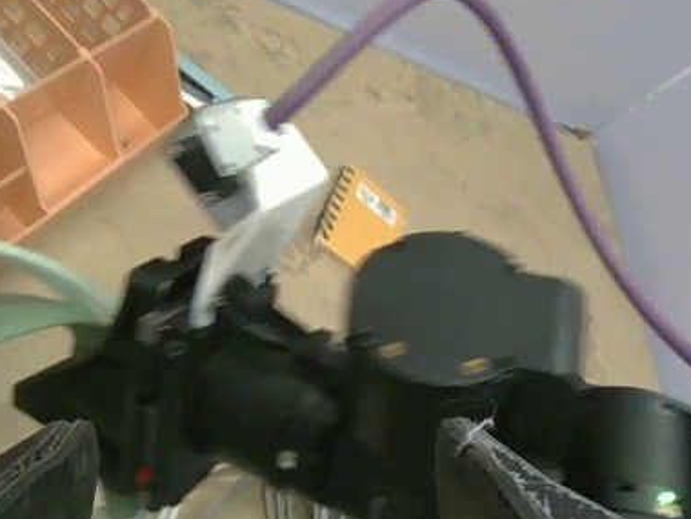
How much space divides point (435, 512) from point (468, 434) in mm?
138

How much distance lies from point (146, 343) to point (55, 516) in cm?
15.9

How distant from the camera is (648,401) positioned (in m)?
0.27

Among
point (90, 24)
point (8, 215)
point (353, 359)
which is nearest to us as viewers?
point (353, 359)

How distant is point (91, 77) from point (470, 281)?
39.7cm

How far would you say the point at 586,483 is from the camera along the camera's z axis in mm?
252

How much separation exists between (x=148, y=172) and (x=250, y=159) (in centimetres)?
38.9

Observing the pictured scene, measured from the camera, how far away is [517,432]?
0.23m

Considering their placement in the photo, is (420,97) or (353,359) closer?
(353,359)

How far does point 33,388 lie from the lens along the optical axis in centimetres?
33.4

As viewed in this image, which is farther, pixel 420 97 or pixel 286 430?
pixel 420 97

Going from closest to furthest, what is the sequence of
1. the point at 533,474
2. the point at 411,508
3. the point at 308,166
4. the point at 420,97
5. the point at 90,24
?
the point at 533,474
the point at 411,508
the point at 308,166
the point at 90,24
the point at 420,97

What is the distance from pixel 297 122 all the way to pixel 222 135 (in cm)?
51.4

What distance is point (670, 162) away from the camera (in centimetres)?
104.9

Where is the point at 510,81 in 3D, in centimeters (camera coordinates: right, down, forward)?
(20.8, -22.6, 102.3)

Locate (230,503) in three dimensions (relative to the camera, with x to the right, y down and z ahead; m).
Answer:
(-0.082, 0.172, 0.539)

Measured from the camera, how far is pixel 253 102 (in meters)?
0.27

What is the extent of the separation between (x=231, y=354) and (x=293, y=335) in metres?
0.03

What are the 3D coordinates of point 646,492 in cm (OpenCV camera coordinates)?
(9.4, 7.3, 24.5)

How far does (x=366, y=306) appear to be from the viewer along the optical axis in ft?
0.73

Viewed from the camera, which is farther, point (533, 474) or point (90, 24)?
point (90, 24)

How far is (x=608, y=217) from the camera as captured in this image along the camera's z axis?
3.512 feet

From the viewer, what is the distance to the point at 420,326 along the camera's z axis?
21.7 centimetres
